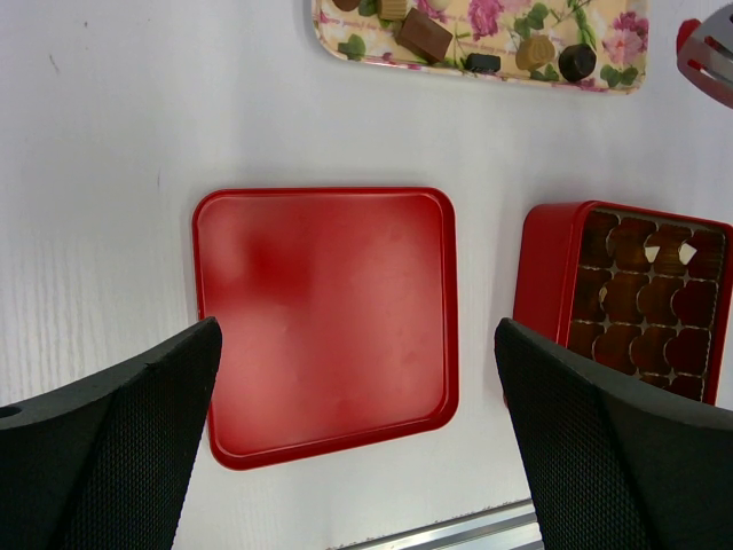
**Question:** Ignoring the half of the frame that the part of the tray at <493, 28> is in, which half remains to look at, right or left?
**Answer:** left

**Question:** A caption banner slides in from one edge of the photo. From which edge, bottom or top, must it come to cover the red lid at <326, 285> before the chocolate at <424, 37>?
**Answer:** bottom

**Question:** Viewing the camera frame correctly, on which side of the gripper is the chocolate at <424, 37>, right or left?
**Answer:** right

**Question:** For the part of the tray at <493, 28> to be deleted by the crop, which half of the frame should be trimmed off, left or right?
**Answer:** right

